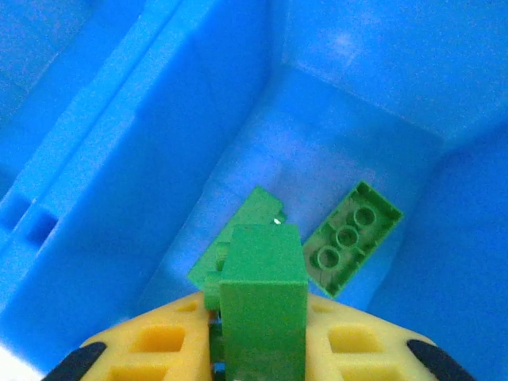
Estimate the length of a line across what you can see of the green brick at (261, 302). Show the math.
Physical span ≈ 1.9 cm
Endpoints: (220, 302), (306, 302)
Apparent span = 306 - 220 = 86 px
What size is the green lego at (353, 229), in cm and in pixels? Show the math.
Physical span ≈ 6.4 cm
Endpoints: (312, 279), (382, 196)
Apparent span = sqrt((382 - 312)^2 + (279 - 196)^2) = 109 px
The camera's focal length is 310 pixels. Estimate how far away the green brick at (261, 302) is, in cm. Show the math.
Distance from the camera = focal length * physical span / apparent span = 310 * 1.9 / 86 = 6.8 cm
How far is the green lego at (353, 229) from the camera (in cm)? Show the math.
Distance from the camera = focal length * physical span / apparent span = 310 * 6.4 / 109 = 18.2 cm
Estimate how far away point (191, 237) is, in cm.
19.9
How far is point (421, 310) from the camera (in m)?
0.145
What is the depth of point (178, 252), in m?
0.196
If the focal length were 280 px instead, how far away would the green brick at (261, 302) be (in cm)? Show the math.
Distance from the camera = focal length * physical span / apparent span = 280 * 1.9 / 86 = 6.2 cm
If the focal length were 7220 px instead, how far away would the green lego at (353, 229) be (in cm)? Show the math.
Distance from the camera = focal length * physical span / apparent span = 7220 * 6.4 / 109 = 423.9 cm
